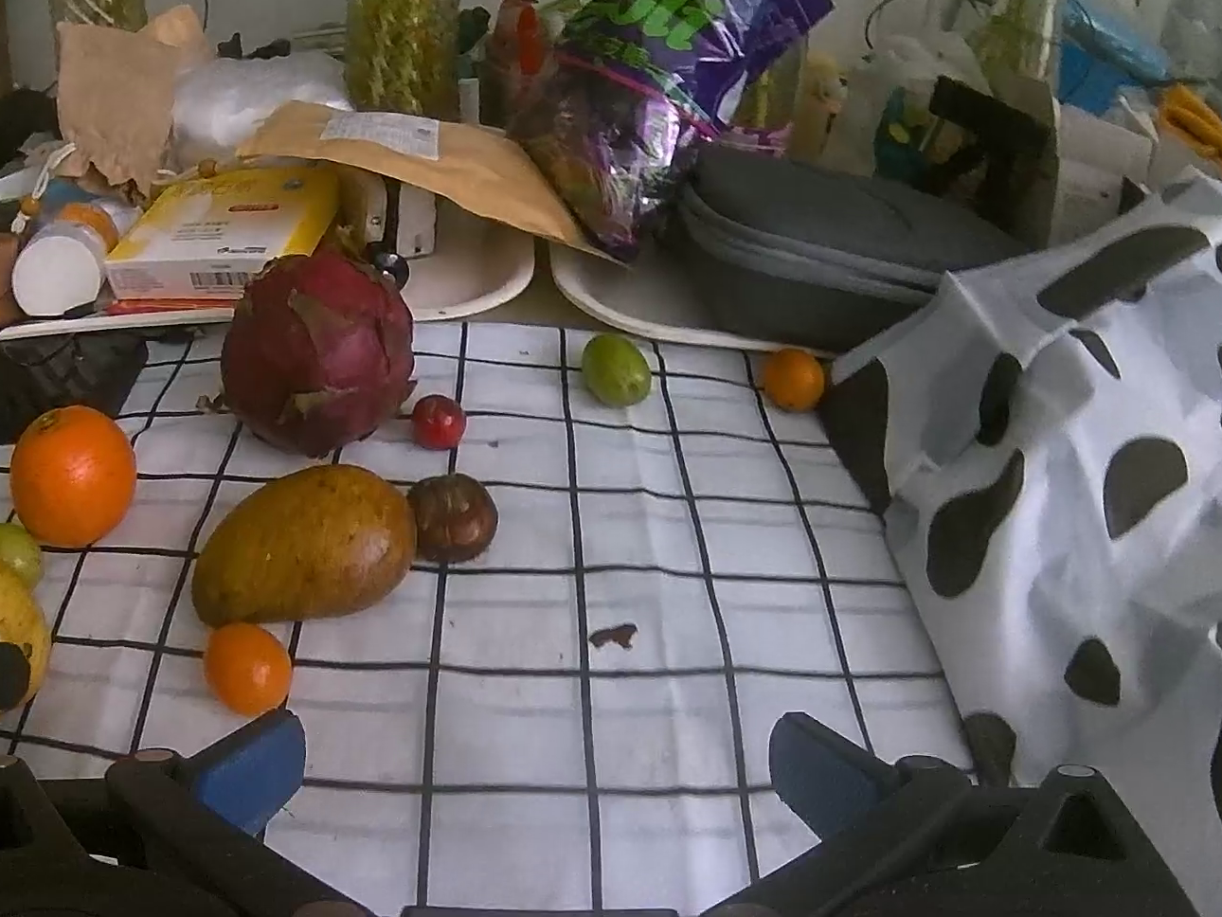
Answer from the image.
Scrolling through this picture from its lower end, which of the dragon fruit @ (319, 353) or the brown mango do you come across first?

the brown mango

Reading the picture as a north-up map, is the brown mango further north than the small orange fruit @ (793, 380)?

no

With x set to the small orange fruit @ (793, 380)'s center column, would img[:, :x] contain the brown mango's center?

yes

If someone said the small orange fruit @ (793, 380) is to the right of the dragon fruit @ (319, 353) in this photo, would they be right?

yes

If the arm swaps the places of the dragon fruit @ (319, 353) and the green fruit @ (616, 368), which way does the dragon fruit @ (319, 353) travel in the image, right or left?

right

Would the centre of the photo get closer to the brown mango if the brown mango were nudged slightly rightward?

yes

